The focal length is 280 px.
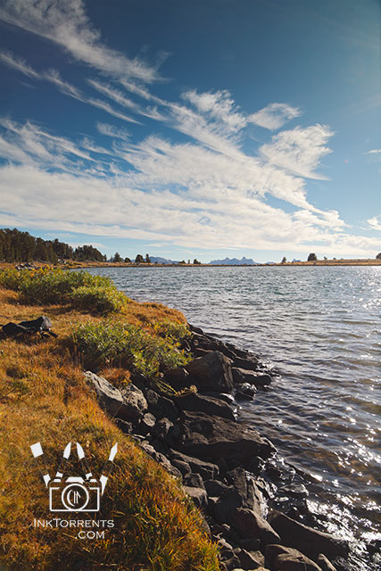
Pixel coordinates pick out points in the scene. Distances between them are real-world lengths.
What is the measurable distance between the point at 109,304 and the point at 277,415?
1092 centimetres

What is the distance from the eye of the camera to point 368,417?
10.6 meters

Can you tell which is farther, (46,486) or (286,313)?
(286,313)

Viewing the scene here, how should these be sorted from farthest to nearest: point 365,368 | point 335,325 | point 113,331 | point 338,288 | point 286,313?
point 338,288 > point 286,313 > point 335,325 > point 365,368 > point 113,331

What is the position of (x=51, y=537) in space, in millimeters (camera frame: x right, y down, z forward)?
(-1979, 3584, 3934)

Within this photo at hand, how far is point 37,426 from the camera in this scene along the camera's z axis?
5.56 m

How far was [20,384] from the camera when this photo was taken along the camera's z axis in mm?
7102

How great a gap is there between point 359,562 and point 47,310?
1549 centimetres

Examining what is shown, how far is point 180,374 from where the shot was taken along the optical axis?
1139 centimetres

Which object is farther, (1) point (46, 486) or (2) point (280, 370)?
(2) point (280, 370)

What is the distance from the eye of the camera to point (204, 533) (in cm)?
452

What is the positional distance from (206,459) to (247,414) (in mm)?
3555

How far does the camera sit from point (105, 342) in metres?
10.3

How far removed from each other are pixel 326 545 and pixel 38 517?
5.48 metres

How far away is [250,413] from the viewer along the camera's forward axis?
36.2 feet

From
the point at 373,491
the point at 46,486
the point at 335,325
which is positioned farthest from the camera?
the point at 335,325

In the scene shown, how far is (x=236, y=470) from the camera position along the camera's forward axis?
7434mm

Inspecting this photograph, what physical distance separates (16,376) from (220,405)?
22.2 feet

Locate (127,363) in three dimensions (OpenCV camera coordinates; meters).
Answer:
(-2.37, 2.92, 10.34)

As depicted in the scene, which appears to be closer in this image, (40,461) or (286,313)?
(40,461)

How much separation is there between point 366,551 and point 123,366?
7.99m

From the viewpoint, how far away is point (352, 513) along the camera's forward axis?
6.66m

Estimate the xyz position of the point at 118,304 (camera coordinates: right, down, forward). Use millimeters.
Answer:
(-4462, 1184, 17078)
